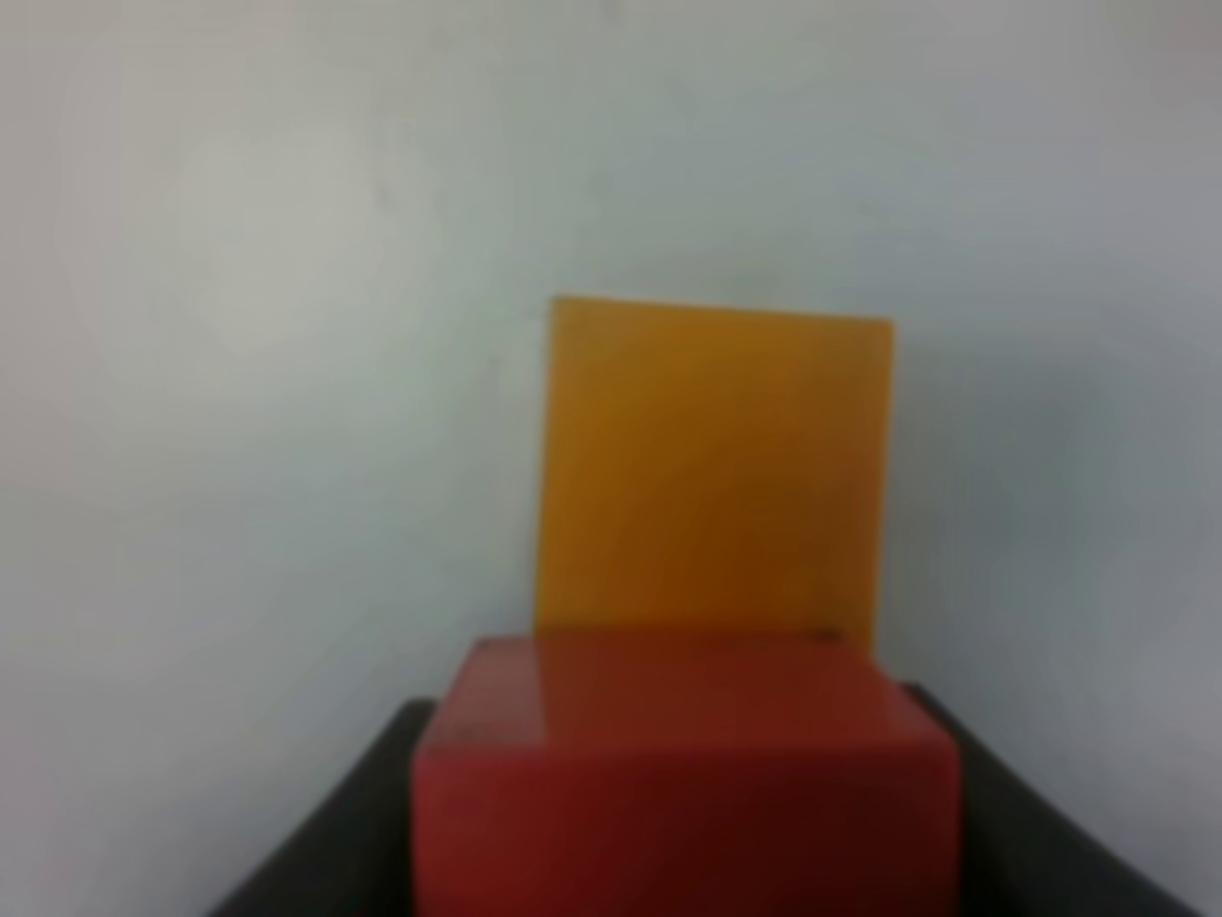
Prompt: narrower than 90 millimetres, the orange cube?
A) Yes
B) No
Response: A) Yes

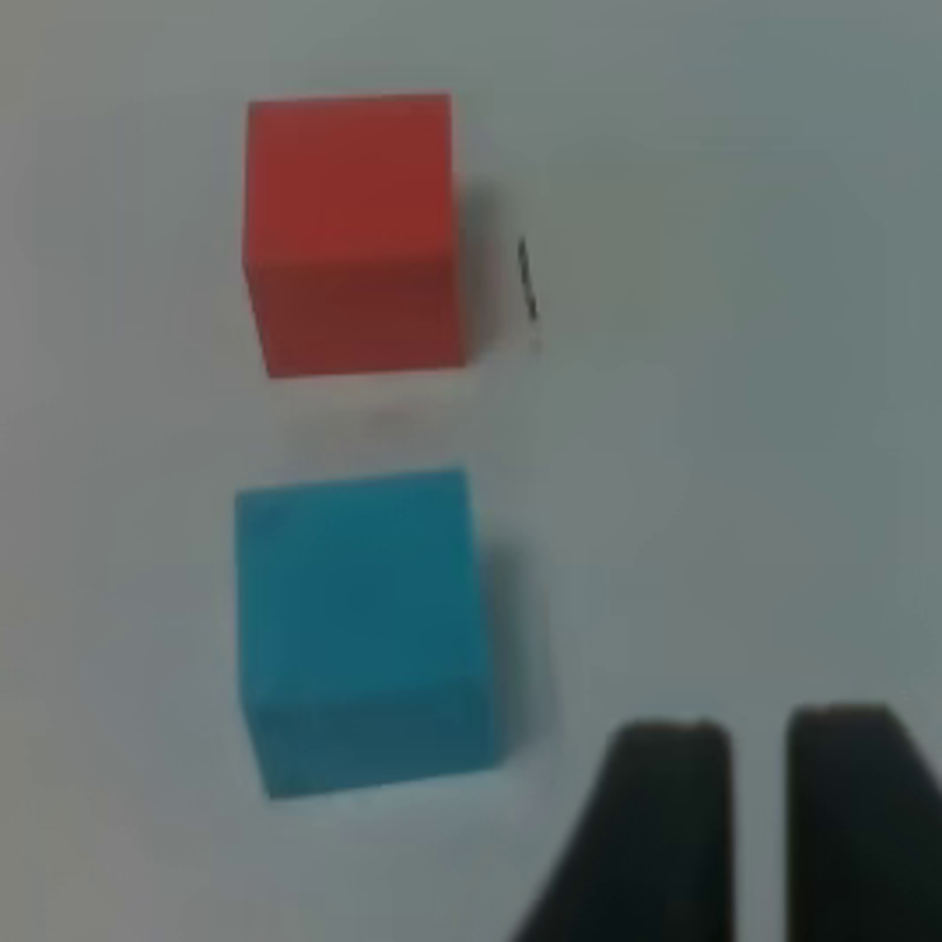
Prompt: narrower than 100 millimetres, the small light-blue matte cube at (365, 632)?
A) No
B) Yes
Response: B) Yes

